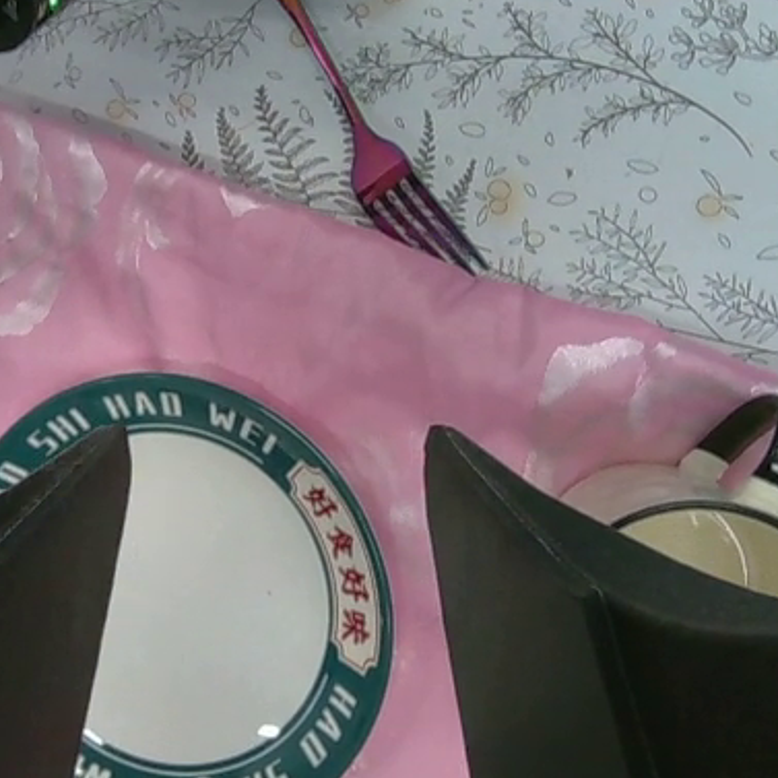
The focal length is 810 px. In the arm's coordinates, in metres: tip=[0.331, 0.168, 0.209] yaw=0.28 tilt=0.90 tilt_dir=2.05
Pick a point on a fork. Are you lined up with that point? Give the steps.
Fork: at (368, 137)
Where the gripper would land if lowered vertically: (388, 392)
Offset right in the image ≈ -0.009 m
Offset up in the image ≈ 0.102 m
Image right, in the arm's axes = (cos(yaw), sin(yaw)) = (cos(0.28), sin(0.28)) = (0.961, 0.276)
Image up, in the arm's axes = (-sin(yaw), cos(yaw)) = (-0.276, 0.961)
Move = offset right × image right + offset up × image up = -0.009 × (0.961, 0.276) + 0.102 × (-0.276, 0.961) = (-0.037, 0.096) m
Target = tip + move = (0.331, 0.168) + (-0.037, 0.096) = (0.294, 0.264) m
Length of the move = √((-0.037)² + 0.096²) = 0.103 m
Lined up (within 0.02 m)? 0.103 ≥ 0.02, so no
